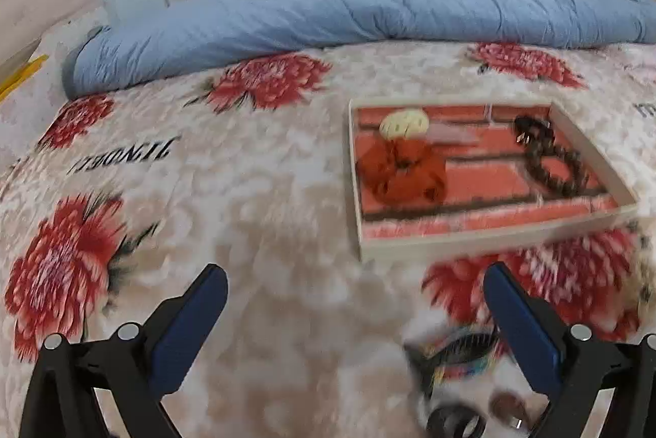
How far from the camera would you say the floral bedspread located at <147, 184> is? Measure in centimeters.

36.6

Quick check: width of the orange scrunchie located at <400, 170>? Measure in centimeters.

9.2

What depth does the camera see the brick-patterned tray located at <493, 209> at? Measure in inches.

12.0

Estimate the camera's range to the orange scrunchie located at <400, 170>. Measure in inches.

12.5

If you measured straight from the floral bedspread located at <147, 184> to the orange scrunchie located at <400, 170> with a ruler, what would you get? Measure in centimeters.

33.8

